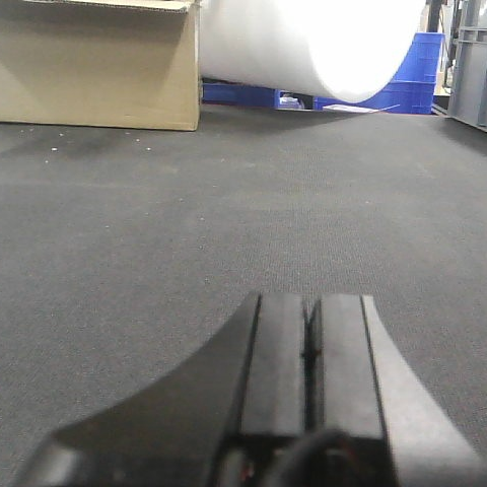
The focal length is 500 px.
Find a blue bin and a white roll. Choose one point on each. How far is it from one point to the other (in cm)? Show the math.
Blue bin: pixel (419, 65), depth ≈ 153.7 cm
White roll: pixel (341, 50), depth ≈ 110.2 cm
Offset across the image ≈ 29.3 cm
Depth offset = 153.7 - 110.2 = 43.5 cm
Total distance = sqrt(offset across the image^2 + depth offset^2) = sqrt(29.3^2 + 43.5^2) = 52.4 cm
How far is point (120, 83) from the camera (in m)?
0.973
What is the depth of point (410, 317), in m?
0.396
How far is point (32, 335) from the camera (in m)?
0.346
